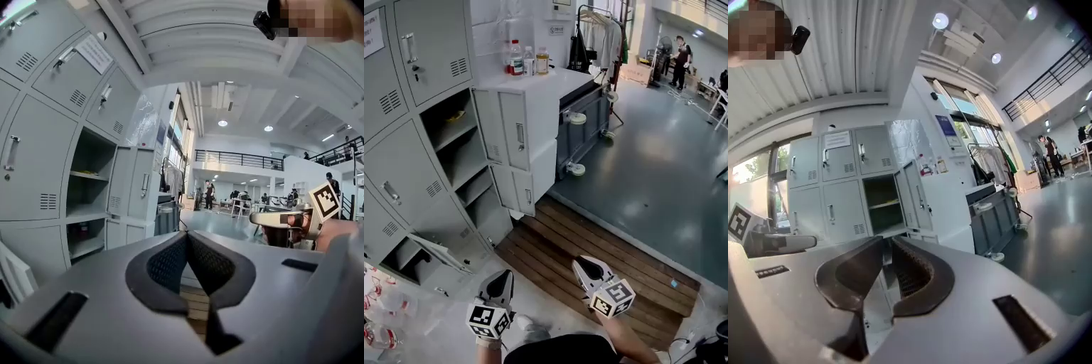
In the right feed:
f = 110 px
Pick the nearer of the open column near (881, 206) and point (948, 129).
The open column near (881, 206)
Which is the far one, point (943, 154) or point (793, 165)?
Point (943, 154)
How much distance separates the camera from point (885, 95)? Roughly is fine. Say it as you would aloud.
One hundred forty-four centimetres
Point (838, 101) or point (837, 220), which one's closer?
Point (837, 220)
In this picture, how far from the camera is point (881, 217)? Roughly is fine. Say it as you would aloud.
One hundred two centimetres
